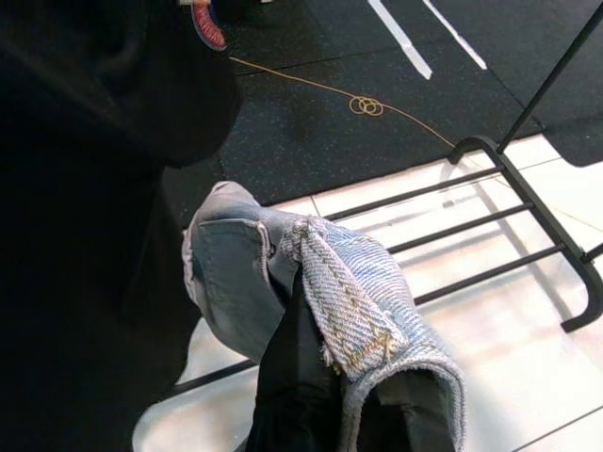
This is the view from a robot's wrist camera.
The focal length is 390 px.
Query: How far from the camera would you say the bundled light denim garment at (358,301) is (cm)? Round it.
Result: 6 centimeters
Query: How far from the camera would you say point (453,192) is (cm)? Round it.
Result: 100 centimeters
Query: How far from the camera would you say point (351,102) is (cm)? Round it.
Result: 111 centimeters
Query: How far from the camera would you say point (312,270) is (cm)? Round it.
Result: 8 centimeters
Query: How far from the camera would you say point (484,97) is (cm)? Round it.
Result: 117 centimeters
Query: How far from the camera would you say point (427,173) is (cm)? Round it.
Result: 102 centimeters
